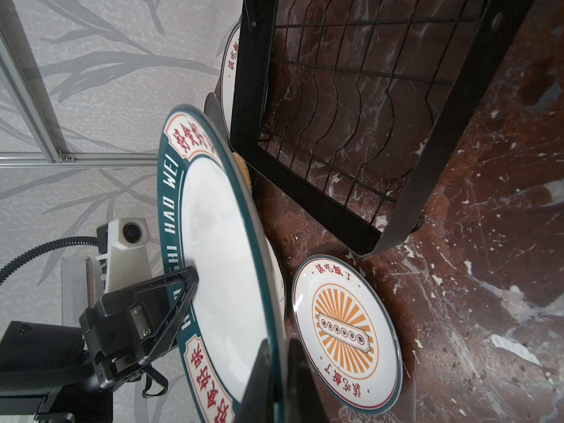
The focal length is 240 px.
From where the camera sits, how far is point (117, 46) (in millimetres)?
489

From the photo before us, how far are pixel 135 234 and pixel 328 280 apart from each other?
24.4 cm

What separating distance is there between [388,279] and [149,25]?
0.60 metres

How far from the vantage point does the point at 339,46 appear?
27.7 cm

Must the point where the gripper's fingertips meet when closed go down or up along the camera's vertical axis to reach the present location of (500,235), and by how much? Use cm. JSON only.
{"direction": "up", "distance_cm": 3.4}

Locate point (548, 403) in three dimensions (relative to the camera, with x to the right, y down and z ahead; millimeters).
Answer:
(183, 123, 166)

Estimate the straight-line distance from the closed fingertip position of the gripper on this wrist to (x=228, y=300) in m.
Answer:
0.08

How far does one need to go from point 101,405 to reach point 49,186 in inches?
28.32

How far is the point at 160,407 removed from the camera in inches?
26.56

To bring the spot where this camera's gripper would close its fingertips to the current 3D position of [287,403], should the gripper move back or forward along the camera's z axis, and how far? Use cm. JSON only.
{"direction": "back", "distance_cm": 2.8}

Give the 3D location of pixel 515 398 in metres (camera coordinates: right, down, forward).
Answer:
(0.174, 0.131, 0.180)

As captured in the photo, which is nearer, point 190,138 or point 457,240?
point 190,138

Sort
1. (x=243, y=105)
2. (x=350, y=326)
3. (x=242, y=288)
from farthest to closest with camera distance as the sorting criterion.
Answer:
(x=243, y=105) → (x=350, y=326) → (x=242, y=288)

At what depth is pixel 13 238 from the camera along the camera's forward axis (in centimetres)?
62.6

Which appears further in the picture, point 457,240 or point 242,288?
point 457,240

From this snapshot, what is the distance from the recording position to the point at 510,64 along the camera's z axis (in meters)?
0.17

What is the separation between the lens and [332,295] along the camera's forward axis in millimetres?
326

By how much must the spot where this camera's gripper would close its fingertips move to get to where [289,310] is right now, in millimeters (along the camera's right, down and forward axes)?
(15, 116, 335)

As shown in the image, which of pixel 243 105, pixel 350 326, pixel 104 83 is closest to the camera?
pixel 350 326

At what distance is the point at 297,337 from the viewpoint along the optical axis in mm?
418

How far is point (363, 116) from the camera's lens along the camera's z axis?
26.1 centimetres

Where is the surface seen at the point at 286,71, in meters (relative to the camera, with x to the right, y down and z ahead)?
(0.007, -0.200, 0.365)

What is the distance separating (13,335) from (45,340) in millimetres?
23

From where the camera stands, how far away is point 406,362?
0.25m

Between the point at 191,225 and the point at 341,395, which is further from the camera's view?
the point at 341,395

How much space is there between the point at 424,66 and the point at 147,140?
0.80 m

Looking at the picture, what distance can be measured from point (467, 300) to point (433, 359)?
69 millimetres
